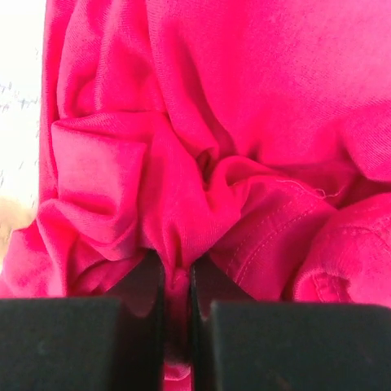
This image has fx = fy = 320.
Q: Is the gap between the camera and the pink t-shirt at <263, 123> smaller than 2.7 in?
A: No.
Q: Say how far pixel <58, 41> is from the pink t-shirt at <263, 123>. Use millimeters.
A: 83 mm.
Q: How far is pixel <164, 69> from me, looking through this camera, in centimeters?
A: 11.1 cm.
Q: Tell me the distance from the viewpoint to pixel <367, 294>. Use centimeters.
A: 10.5 cm.
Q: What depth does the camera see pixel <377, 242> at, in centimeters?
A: 10.8 cm.
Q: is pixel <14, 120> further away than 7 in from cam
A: No.
